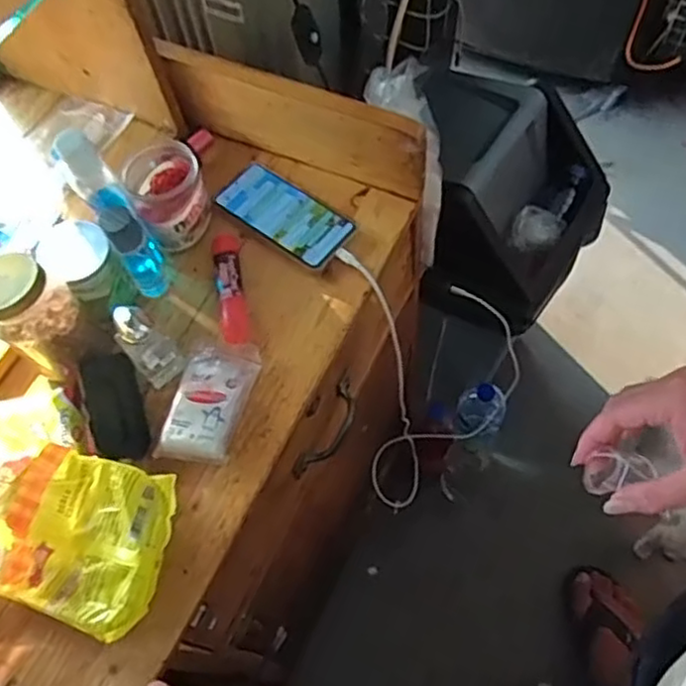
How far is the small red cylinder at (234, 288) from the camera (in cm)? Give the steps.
Edges: (223, 232), (238, 344)
Real size across the line of sight ≈ 11.7 cm
Size in the image = √((238 - 223)² + (344 - 232)²) = 113 px
Focal length ≈ 680 px
Depth = focal length · real size / size in the image = 680 · 11.7 / 113 = 70.4 cm
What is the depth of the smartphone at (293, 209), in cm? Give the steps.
Edges: (232, 180), (337, 250)
Real size across the line of sight ≈ 13.9 cm
Size in the image = √((337 - 232)² + (250 - 180)²) = 126 px
Depth = focal length · real size / size in the image = 680 · 13.9 / 126 = 75.0 cm
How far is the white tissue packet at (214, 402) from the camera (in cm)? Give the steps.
Edges: (228, 345), (182, 459)
Real size across the line of sight ≈ 11.7 cm
Size in the image = √((228 - 182)² + (459 - 345)²) = 123 px
Depth = focal length · real size / size in the image = 680 · 11.7 / 123 = 64.7 cm
